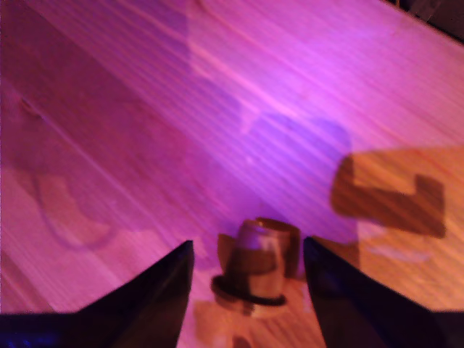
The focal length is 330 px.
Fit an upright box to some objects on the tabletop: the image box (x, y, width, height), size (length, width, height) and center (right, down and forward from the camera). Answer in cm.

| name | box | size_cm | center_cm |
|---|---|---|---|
| brown plastic cup | [224, 220, 64, 79] | [2.7, 2.4, 1.8] | [1.1, 3.4, 13.5] |

